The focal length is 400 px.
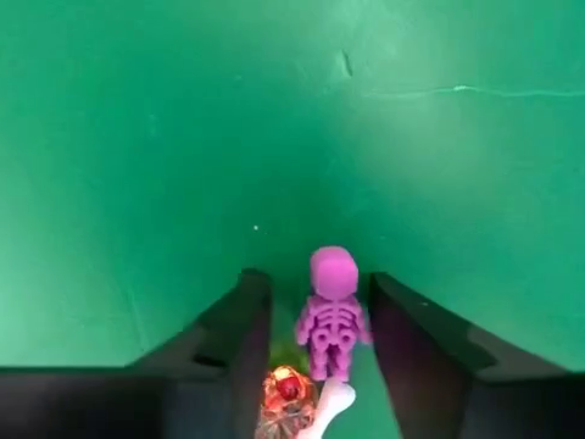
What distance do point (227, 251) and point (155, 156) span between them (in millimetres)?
27

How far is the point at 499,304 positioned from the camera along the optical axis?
0.309 ft

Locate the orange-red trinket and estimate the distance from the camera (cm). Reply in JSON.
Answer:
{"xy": [287, 393], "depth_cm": 10.4}

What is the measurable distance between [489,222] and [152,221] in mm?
78

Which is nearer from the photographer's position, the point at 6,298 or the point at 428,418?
the point at 428,418

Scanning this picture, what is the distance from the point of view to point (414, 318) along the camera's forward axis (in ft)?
0.253

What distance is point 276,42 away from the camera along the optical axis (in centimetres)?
8.3

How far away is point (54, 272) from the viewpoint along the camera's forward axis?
9.4 centimetres

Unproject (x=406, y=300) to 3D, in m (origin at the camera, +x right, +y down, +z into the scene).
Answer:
(0.025, 0.017, 0.085)

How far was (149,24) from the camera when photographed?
8.4 centimetres

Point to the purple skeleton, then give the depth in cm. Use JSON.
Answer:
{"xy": [330, 315], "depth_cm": 9.4}

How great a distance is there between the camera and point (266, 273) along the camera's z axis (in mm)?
95

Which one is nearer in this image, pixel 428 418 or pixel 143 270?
pixel 428 418

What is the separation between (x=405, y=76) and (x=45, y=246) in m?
0.092

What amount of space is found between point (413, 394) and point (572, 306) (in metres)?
0.048

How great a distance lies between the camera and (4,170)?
0.090 m

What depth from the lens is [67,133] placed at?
89 mm

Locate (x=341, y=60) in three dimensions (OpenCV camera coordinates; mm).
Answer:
(11, -34, 84)
